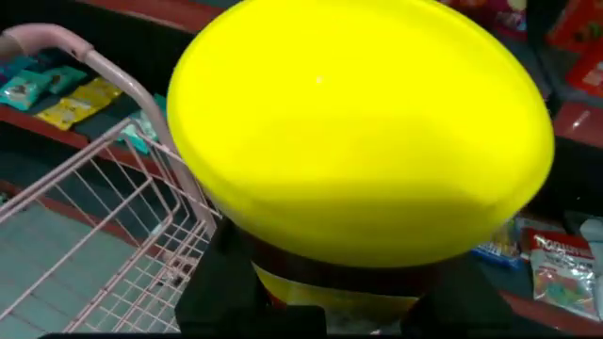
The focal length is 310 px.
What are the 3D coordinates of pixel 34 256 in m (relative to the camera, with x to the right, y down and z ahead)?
(-0.943, 0.276, 1.038)

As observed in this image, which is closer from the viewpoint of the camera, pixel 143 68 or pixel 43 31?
pixel 43 31

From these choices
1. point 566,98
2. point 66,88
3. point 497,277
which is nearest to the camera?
point 566,98

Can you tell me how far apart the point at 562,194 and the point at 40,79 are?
1.42 meters

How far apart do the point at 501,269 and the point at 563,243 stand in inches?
6.24

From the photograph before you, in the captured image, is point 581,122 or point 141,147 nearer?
point 581,122

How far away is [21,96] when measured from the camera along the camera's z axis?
78.6 cm

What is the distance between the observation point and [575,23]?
0.44m

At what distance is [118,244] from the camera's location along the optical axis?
1.07 m

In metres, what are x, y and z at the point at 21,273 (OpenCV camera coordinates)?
(-0.954, 0.322, 1.003)

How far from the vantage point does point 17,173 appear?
3.563 ft

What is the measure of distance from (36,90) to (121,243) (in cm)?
54.3

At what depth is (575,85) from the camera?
14.74 inches

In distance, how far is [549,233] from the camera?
694 mm

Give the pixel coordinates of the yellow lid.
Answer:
(358,132)

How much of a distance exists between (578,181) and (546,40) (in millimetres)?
456

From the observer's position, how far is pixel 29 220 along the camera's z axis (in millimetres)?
1107

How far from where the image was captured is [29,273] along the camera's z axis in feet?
3.30
